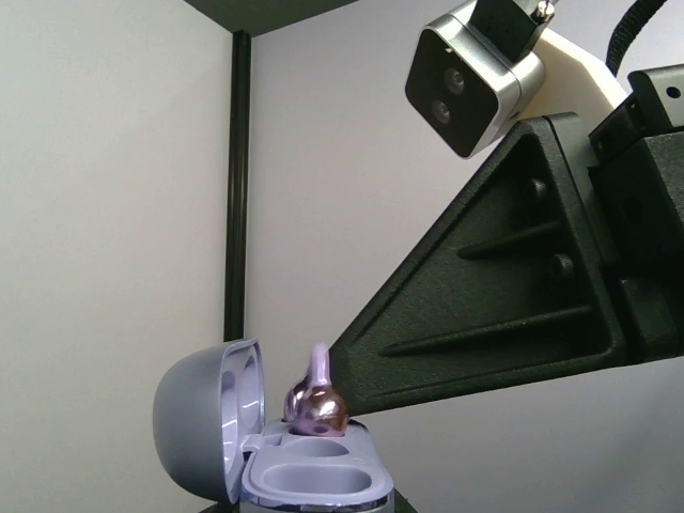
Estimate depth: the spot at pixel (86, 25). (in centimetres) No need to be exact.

From the viewpoint of this photo, the spot at pixel (86, 25) is 63cm away.

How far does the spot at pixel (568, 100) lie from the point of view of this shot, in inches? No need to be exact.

Seen from the camera, the spot at pixel (568, 100) lies at a depth of 6in.

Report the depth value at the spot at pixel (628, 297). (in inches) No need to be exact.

Along the camera's viewing axis, the spot at pixel (628, 297) is 4in out.

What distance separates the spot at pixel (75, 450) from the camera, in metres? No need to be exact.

From the viewpoint of this photo, the spot at pixel (75, 450) is 0.62m away.

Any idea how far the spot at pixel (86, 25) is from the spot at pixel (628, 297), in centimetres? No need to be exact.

distance from the spot at pixel (86, 25) to the spot at pixel (628, 297) is roughly 75cm

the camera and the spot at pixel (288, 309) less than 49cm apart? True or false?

false

